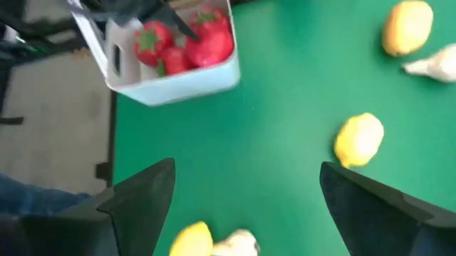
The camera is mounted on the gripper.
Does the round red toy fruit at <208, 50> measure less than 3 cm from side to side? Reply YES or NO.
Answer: NO
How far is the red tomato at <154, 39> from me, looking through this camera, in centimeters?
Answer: 35.1 cm
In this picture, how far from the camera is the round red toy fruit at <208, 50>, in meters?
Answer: 0.299 m
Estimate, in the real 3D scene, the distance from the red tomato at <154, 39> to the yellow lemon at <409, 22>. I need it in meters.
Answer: 0.348 m
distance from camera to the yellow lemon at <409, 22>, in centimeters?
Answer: 29.2 cm
